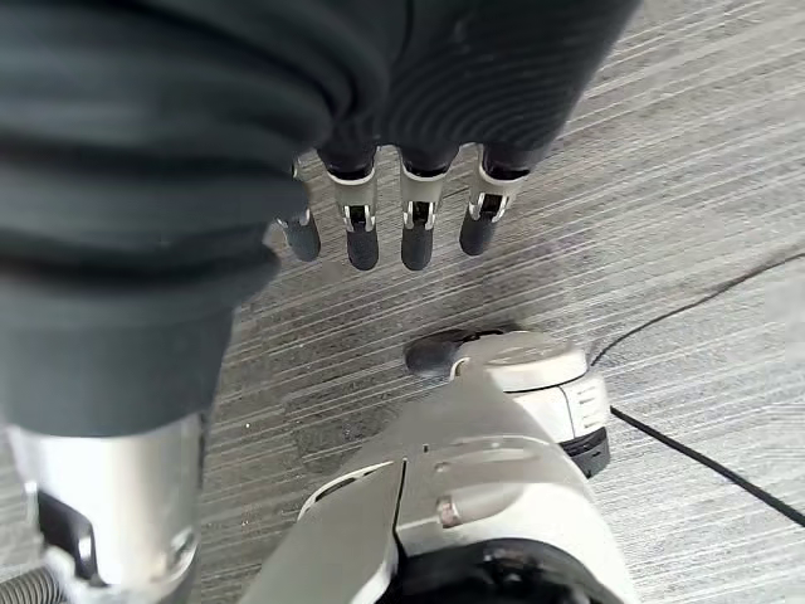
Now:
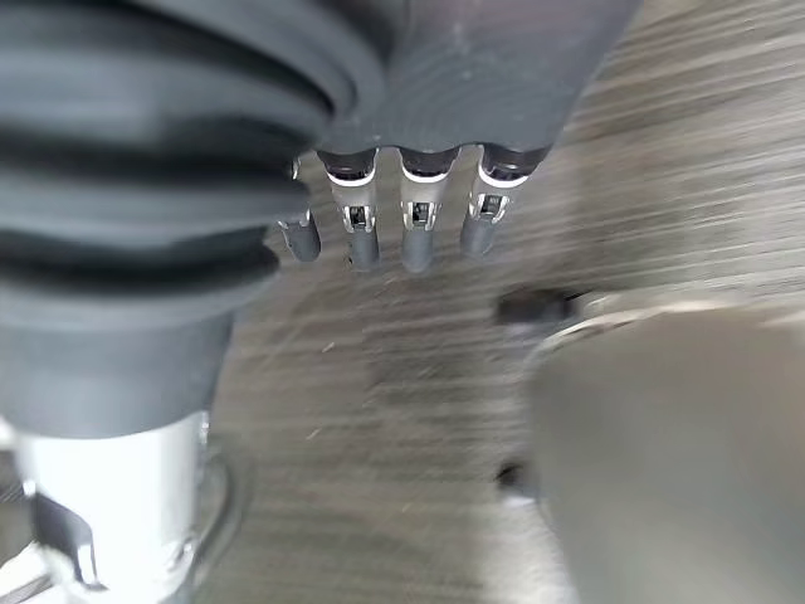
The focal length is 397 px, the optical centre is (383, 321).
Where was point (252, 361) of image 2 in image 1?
hidden
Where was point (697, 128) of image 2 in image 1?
[532, 172]
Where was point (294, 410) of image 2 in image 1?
[227, 509]
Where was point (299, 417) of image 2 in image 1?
[233, 515]
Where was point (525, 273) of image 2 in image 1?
[420, 323]
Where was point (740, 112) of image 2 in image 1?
[563, 152]
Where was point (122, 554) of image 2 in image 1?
on the gripper
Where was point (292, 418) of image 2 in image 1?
[226, 518]
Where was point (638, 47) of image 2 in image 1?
hidden
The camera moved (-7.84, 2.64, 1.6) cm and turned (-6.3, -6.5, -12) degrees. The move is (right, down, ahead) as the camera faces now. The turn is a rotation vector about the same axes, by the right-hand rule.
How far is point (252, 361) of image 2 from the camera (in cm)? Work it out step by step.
Same point in image 1: hidden, so can't triangulate
Depth by eye ≈ 73.6 cm
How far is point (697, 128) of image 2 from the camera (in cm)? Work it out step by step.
Same point in image 1: (532, 172)
Lens distortion: small
Corrected for the turn = (532, 172) rotated by (6.3, 6.5, 12) degrees = (630, 153)
Shift in x = 630 - 697 = -67 px
Pixels from centre = 630 - 383 = 247 px
Depth = (focal length × move right - pixels from centre × move ahead) / shift = (397 × (-7.84) - 247 × 1.6) / (-67) = (-3112.48 - 395.2) / (-67) = -3507.68 / (-67) = 52.4 cm
